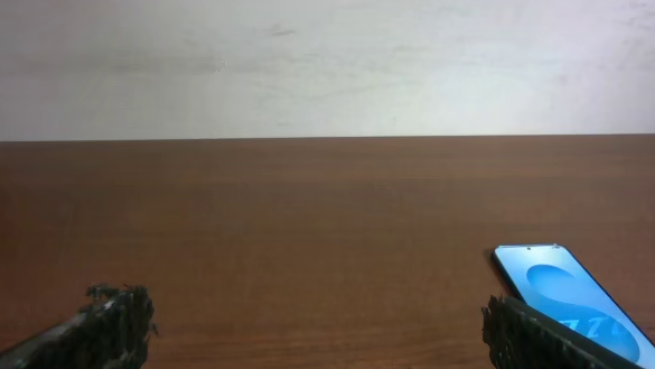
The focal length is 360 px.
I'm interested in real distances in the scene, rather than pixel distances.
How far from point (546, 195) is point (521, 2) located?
285 mm

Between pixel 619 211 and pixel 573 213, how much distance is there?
59 millimetres

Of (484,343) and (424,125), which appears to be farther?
(424,125)

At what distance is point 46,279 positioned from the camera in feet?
1.098

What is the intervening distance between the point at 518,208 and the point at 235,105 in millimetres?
438

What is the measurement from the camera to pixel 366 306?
310 millimetres

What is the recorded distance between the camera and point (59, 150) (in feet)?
1.893

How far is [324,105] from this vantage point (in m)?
0.594

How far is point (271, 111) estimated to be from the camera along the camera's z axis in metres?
0.596

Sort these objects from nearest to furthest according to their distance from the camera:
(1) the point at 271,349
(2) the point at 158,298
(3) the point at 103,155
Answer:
(1) the point at 271,349 < (2) the point at 158,298 < (3) the point at 103,155

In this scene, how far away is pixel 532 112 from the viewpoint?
2.007ft

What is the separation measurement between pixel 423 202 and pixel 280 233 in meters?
0.182

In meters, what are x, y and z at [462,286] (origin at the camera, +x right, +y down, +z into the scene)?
(0.123, 0.093, 0.331)

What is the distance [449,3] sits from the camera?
0.525 metres

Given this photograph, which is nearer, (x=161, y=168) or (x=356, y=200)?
(x=356, y=200)

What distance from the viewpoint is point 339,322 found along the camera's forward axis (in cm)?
29.7

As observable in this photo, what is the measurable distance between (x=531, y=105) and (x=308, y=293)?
0.509 metres

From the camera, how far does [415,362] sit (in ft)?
0.874

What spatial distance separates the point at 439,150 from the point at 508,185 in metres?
0.124

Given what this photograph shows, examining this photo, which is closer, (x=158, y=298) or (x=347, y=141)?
(x=158, y=298)

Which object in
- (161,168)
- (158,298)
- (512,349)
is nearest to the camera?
(512,349)

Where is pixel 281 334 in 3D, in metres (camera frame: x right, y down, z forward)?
(-0.036, 0.119, 0.287)

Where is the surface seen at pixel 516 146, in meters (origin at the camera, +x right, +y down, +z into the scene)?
(0.309, -0.062, 0.594)
